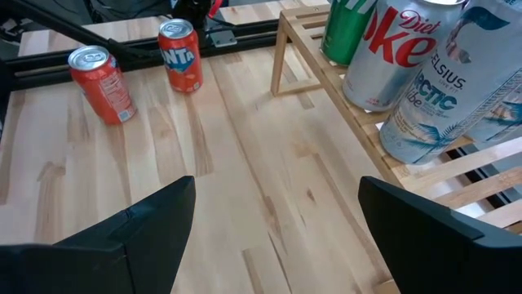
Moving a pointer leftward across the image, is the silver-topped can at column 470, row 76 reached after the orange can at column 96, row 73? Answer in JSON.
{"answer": "no"}
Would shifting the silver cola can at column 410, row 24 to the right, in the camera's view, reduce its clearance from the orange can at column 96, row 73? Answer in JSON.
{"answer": "no"}
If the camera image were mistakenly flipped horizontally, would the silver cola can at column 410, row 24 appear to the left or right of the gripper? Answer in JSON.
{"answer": "left"}
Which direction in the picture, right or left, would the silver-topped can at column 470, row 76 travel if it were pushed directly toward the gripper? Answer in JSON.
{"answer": "left"}
